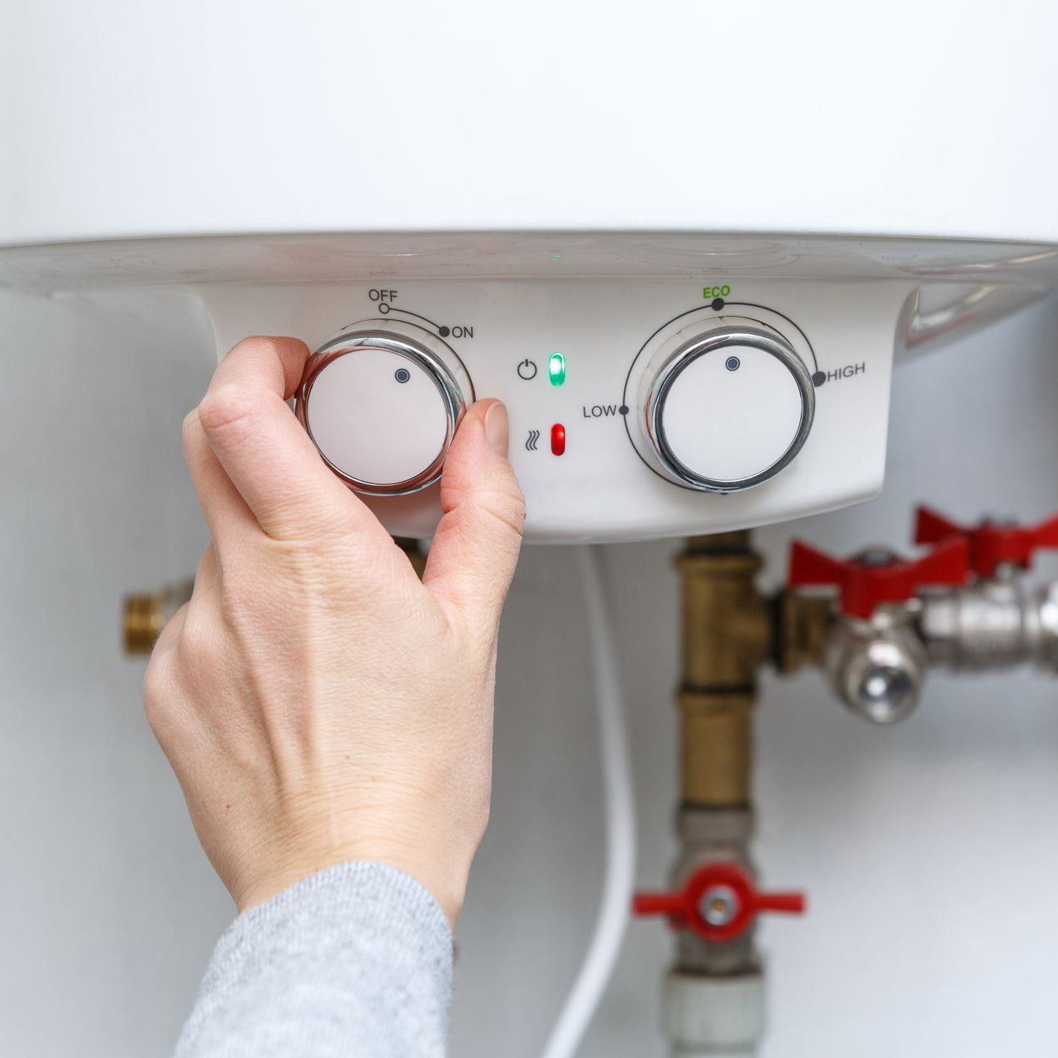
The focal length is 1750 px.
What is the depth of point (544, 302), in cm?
50.5
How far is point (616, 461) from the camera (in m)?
0.510
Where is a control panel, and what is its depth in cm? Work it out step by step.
Position in the image: (598, 392)
Endpoints: (223, 354), (883, 411)
Size in the image = √((883 - 223)² + (411 - 354)²) = 662 px
True size ≈ 19.2 cm
Distance = focal length × true size / size in the image = 1750 × 19.2 / 662 = 50.8 cm
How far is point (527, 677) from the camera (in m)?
0.786
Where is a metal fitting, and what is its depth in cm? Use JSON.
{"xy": [1015, 626], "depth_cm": 69.5}
